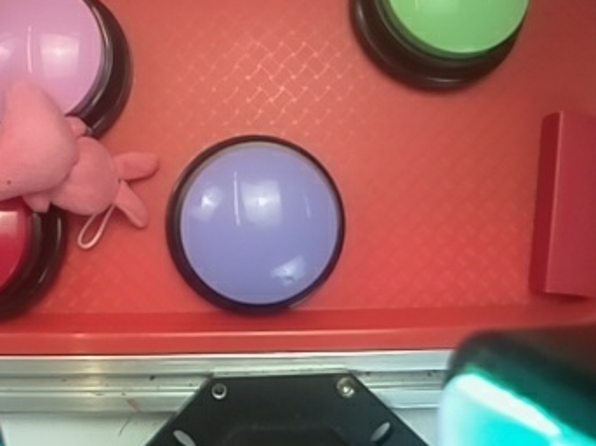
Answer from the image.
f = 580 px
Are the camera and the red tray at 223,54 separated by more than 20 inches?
nope

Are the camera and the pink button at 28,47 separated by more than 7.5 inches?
yep

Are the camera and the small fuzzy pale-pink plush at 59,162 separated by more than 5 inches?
yep

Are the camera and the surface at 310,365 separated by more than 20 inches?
nope

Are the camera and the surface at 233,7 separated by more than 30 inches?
nope

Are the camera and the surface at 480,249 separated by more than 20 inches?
nope

